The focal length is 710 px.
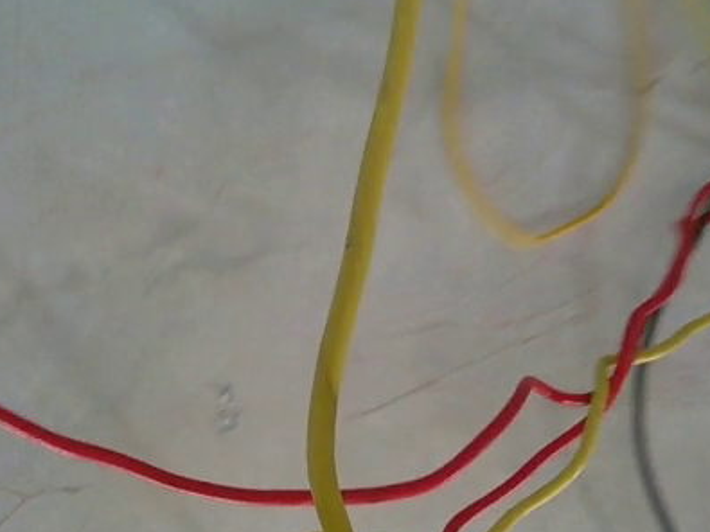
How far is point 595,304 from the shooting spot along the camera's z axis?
0.21 m

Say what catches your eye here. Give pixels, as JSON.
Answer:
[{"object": "red wire", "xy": [53, 435]}, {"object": "yellow wire", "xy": [362, 238]}]

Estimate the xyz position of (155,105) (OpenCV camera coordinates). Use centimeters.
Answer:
(-4.8, -3.8, 17.0)

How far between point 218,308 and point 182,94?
0.172ft

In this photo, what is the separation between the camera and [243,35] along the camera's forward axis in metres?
0.18

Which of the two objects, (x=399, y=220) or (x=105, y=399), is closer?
(x=105, y=399)

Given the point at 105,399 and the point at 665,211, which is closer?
the point at 105,399

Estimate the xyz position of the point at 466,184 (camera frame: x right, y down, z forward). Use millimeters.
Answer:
(31, -22, 196)

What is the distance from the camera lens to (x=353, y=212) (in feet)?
0.60

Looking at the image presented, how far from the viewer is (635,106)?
218 millimetres

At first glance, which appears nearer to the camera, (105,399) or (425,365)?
(105,399)

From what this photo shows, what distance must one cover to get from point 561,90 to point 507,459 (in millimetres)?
107

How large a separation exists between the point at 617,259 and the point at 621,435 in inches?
2.07

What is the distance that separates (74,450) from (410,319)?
0.09 m

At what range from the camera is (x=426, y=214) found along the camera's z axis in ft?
0.63

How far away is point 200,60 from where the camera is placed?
17.5cm

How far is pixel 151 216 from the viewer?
0.17 metres

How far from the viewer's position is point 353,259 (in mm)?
182
